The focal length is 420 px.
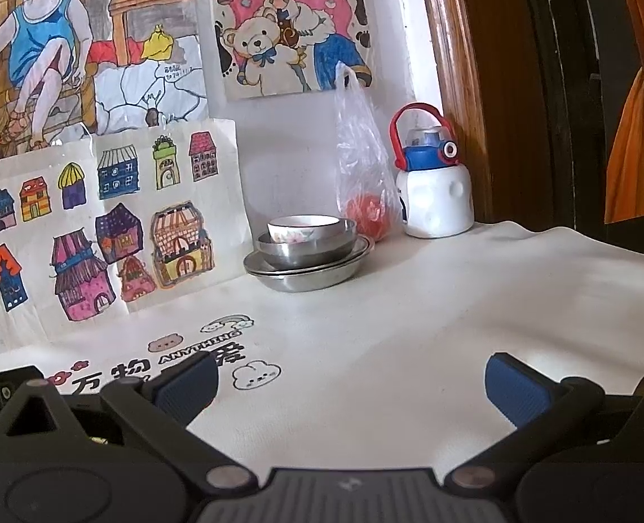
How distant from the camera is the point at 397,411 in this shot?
0.828 ft

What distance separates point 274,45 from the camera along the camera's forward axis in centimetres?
54.4

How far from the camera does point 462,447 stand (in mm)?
208

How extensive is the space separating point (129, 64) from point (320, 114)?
290mm

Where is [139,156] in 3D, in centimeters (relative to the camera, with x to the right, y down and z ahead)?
(-23.4, -13.1, 48.3)

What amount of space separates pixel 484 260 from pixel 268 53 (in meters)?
0.409

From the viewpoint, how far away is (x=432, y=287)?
1.410ft

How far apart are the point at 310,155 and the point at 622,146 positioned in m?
0.671

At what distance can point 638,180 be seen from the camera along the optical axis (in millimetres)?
729

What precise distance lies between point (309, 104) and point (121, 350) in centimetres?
42.5

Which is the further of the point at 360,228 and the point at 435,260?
the point at 360,228

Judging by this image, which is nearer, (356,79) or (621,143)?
(356,79)

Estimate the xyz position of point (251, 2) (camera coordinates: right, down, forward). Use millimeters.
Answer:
(-108, -370, 512)

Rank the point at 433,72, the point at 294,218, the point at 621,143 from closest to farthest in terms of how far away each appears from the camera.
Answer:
the point at 294,218 < the point at 433,72 < the point at 621,143

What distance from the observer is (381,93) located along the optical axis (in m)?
0.652

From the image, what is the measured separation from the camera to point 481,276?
0.425 meters

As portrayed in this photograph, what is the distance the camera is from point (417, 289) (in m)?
0.429

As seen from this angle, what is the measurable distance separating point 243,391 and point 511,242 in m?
0.380

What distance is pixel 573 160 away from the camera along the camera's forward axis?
2.291 ft

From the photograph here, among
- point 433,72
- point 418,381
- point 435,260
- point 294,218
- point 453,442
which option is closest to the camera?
point 453,442

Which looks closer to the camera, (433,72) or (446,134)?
(446,134)

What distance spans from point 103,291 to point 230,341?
0.220 meters

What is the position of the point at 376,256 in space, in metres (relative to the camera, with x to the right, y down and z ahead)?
(0.074, -0.007, 0.556)
